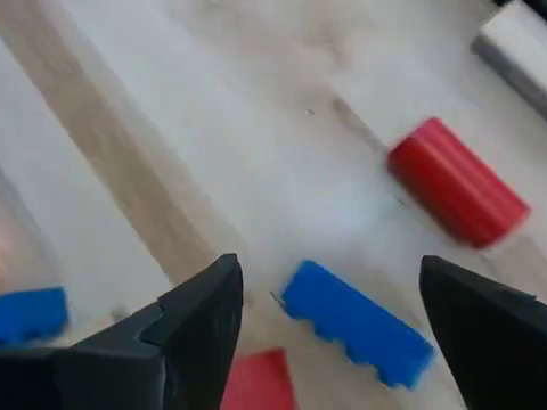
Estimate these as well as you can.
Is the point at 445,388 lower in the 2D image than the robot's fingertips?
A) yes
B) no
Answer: A
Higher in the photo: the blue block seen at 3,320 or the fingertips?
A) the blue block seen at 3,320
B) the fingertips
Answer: B
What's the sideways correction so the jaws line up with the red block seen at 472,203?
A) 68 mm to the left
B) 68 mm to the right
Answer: B
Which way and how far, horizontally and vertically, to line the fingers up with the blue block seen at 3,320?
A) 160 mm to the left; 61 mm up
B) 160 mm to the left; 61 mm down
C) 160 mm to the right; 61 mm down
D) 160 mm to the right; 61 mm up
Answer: B
